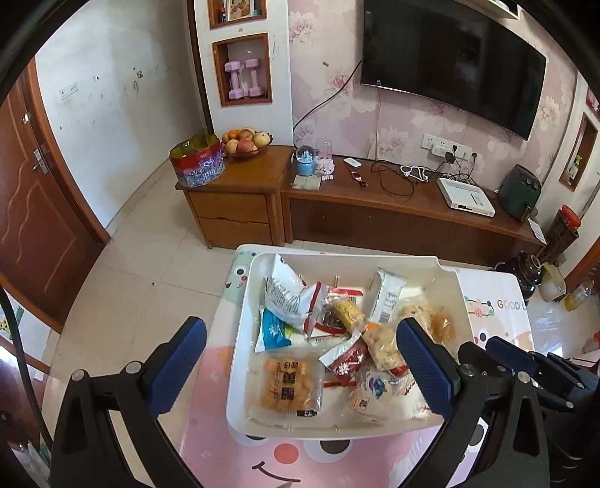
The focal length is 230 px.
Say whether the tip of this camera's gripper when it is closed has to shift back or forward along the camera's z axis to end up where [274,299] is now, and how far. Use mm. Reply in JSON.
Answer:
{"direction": "forward", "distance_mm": 164}

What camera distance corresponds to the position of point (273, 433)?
19.1cm

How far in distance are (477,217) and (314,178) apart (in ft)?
2.94

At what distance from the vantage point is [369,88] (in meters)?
0.89

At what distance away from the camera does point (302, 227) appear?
1.23 meters

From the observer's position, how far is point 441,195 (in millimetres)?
1026

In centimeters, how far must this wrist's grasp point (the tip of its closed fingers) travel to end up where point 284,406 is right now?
17.9

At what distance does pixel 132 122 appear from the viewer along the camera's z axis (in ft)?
4.46

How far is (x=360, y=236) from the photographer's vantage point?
118.8cm

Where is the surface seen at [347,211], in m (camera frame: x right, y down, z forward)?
(0.233, -0.204, 1.070)

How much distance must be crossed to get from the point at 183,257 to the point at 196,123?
77.28 inches

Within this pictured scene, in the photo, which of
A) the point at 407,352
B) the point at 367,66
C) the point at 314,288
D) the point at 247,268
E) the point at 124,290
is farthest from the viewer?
the point at 124,290

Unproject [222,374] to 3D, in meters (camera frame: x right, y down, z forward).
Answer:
(-0.113, 0.179, 0.298)

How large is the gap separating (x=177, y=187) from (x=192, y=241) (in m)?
0.49

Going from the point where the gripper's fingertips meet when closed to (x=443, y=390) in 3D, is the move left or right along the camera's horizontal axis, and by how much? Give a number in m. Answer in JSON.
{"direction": "right", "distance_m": 0.053}

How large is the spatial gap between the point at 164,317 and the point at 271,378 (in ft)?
3.37

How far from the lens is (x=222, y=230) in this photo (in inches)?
45.34

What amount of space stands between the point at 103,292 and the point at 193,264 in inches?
28.75

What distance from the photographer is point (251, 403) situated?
0.24 metres

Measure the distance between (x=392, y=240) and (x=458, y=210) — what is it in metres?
0.40

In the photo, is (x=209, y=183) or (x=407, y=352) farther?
(x=209, y=183)

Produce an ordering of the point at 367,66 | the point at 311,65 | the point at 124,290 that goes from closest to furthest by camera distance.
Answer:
the point at 367,66, the point at 311,65, the point at 124,290

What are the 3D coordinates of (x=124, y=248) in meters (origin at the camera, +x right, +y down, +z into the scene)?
(-1.282, -0.045, 1.346)

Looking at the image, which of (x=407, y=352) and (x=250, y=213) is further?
(x=250, y=213)

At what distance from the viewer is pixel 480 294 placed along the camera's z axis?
13.94 inches

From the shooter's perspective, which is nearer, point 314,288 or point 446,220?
point 314,288

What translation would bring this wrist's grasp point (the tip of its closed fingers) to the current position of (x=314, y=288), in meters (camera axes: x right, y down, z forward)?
(0.020, 0.008, 0.157)
